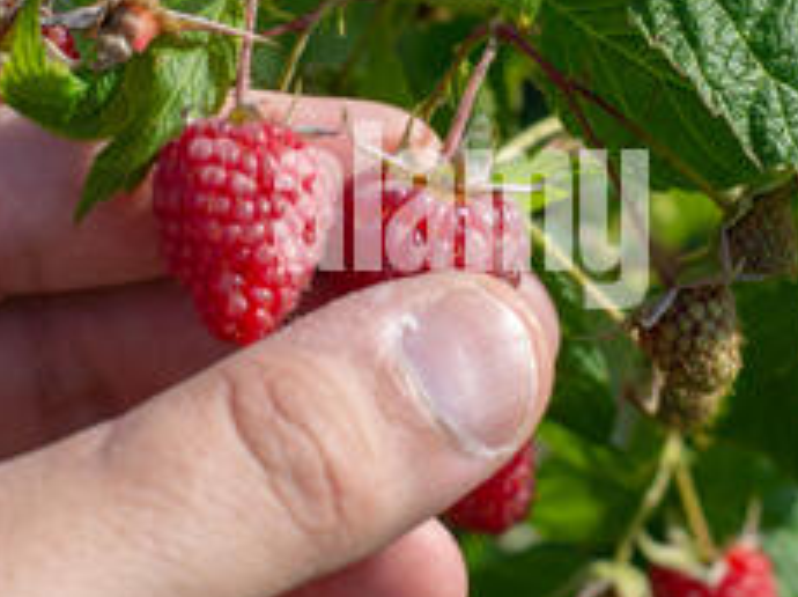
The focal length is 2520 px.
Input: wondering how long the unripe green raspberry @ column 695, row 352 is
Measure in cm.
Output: 1.6 centimetres
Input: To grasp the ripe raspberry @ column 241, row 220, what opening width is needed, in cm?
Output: 1.8 centimetres
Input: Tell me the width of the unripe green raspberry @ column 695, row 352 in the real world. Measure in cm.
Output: 1.1 centimetres
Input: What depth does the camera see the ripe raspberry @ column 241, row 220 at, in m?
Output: 0.266 metres
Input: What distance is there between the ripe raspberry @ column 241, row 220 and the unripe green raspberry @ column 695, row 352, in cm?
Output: 5.5 centimetres
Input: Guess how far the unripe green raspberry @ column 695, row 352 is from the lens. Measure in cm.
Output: 28.6 centimetres
